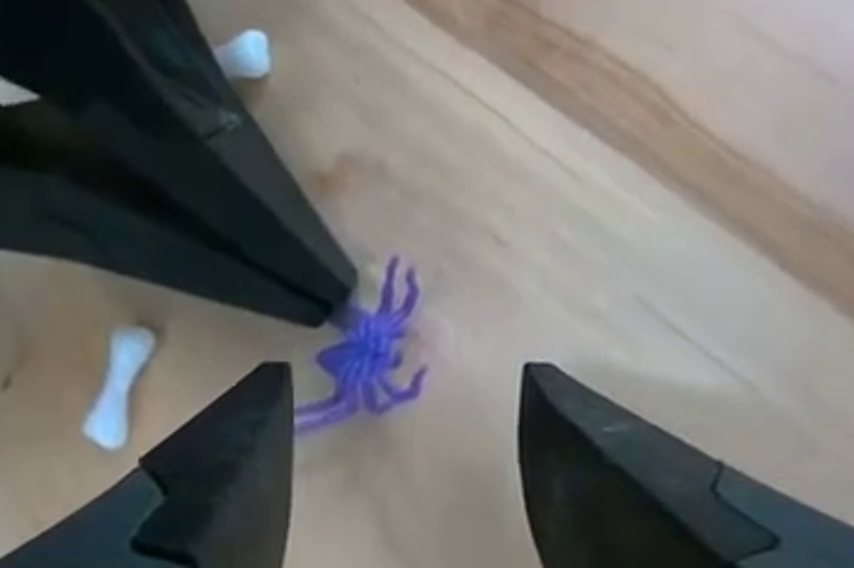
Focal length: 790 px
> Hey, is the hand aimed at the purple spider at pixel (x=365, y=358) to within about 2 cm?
Yes
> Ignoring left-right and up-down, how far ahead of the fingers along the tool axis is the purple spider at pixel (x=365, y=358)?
About 1.1 in.
